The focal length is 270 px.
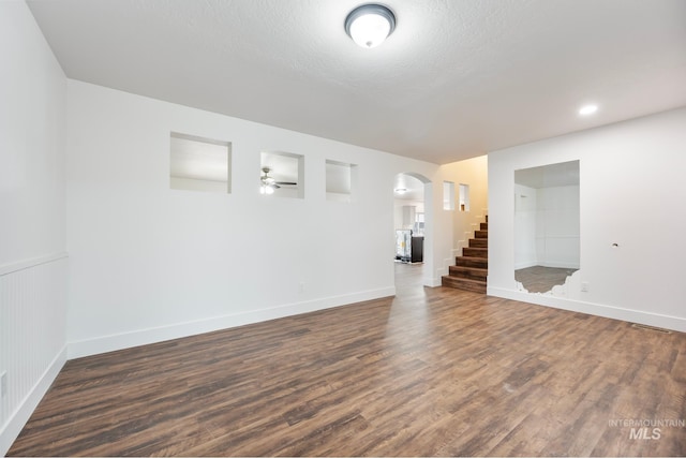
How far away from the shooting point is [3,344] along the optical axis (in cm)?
143

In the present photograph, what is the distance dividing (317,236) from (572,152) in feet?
12.9

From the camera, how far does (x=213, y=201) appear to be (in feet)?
10.6

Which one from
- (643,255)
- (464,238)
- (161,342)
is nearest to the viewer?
(161,342)

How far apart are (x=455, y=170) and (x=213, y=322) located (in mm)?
5503

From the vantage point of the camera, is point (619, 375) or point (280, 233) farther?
point (280, 233)

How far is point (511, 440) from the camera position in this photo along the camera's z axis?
154 cm

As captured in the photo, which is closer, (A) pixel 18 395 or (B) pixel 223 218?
(A) pixel 18 395

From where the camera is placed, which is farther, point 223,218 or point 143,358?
point 223,218

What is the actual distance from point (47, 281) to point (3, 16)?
1.65m

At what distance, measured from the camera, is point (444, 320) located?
141 inches

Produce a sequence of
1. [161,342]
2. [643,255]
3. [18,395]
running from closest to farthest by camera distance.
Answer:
[18,395] → [161,342] → [643,255]

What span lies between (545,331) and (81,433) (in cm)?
417

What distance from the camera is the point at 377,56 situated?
214 cm

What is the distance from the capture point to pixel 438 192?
5.77 m

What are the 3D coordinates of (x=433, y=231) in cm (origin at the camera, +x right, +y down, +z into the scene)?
(188, 4, 568)

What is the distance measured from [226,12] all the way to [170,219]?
2101 mm

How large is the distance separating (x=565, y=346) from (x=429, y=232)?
3.20 metres

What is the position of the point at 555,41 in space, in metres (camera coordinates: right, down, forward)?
(1.53, -1.35, 1.96)

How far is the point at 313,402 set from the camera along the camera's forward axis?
1876mm

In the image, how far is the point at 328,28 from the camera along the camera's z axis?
185cm

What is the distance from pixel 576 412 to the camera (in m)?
1.77

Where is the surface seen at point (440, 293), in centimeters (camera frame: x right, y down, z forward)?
(182, 120, 511)
